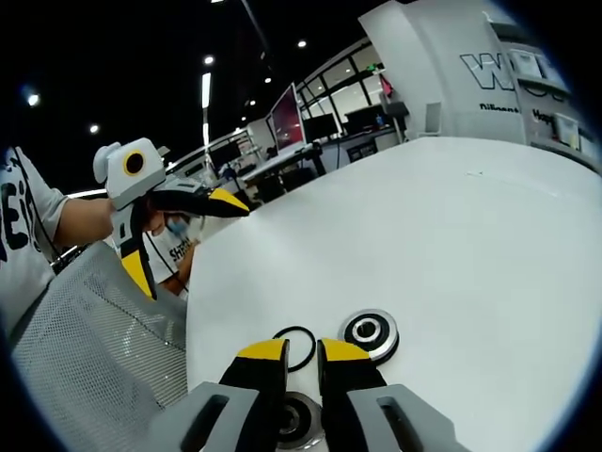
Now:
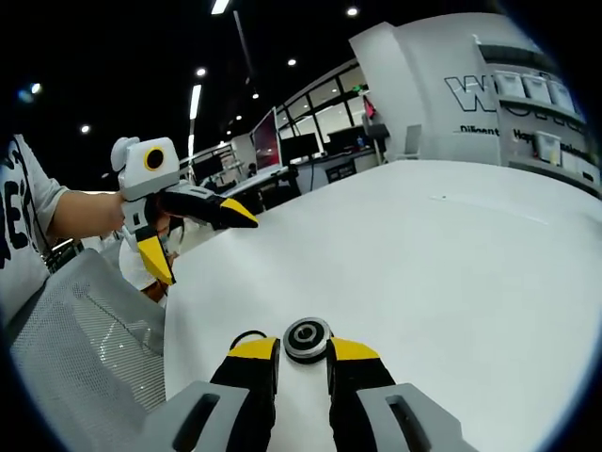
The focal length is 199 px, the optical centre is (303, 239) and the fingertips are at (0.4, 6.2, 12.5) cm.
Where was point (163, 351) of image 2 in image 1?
[185, 346]
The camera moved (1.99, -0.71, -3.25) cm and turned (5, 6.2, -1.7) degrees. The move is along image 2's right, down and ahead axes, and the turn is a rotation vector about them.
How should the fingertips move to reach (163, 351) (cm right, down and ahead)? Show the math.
Same point in image 1: (185, 346)
Lens distortion: too large to triangulate
Depth: about 20.2 cm
Right of the camera: about -20.4 cm
Down from the camera: about 16.4 cm
From the fingertips = (right, down, depth) - fingertips = (-20.4, 16.4, 20.2) - (0.4, 6.2, 12.5) = (-20.8, 10.2, 7.7) cm
Would closing now pinch that exact spot? no
